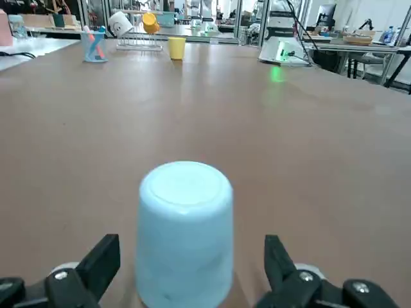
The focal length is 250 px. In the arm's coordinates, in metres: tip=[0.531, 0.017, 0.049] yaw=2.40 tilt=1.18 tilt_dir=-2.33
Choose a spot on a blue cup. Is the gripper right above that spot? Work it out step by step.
Blue cup: at (186, 232)
Where the gripper would land: (193, 238)
Gap right in the image ≈ -0.003 m
Gap up in the image ≈ -0.011 m (measured in the arm's xy plane; from this camera angle, the point appears above the landing spot)
Image right, in the arm's axes = (cos(yaw), sin(yaw)) = (cos(2.40), sin(2.40)) = (-0.737, 0.675)
Image up, in the arm's axes = (-sin(yaw), cos(yaw)) = (-0.675, -0.737)
Move = gap right × image right + gap up × image up = -0.003 × (-0.737, 0.675) + (-0.011) × (-0.675, -0.737) = (0.010, 0.006) m
Goal = tip + move = (0.531, 0.017) + (0.010, 0.006) = (0.541, 0.023) m
Length of the move = √(0.010² + 0.006²) = 0.012 m
Lined up (within 0.02 m)? 0.012 < 0.02, so yes
